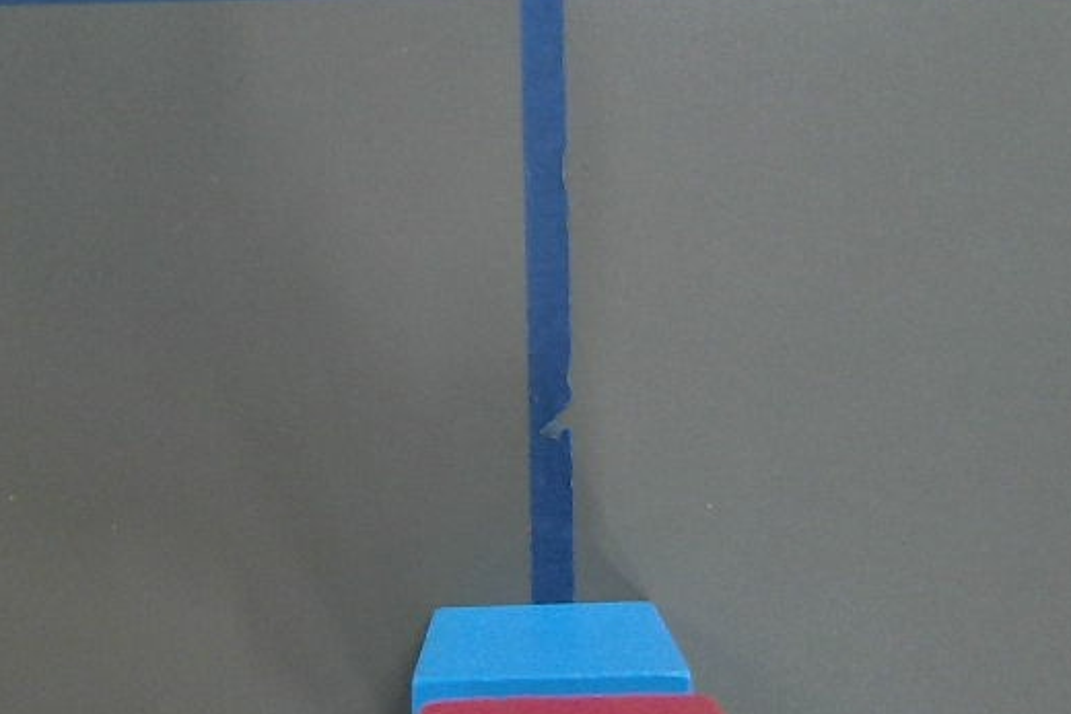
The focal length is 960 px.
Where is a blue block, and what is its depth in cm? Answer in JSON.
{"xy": [614, 647], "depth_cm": 18.7}
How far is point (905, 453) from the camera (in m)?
0.220
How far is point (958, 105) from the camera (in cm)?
22.0
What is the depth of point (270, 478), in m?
0.220
